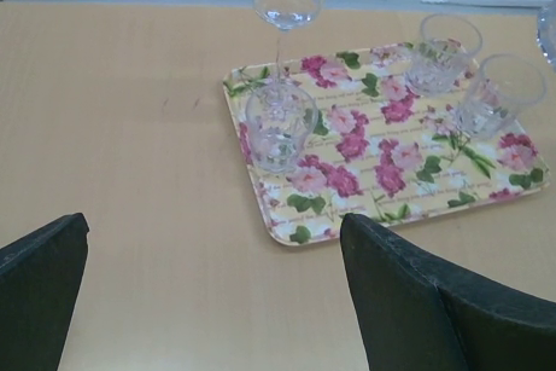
What's the small tumbler at <509, 85>'s width? Tell me briefly.
Answer:
Maybe 0.060 m.
Depth estimate for the floral tray, please. Tell me briefly.
Answer:
Roughly 0.479 m from the viewpoint.
I'd like to know the distance between the floral tray at <386, 157> and the small tumbler at <509, 85>. Tell me briefly.
Answer:
Estimated: 0.138 m.
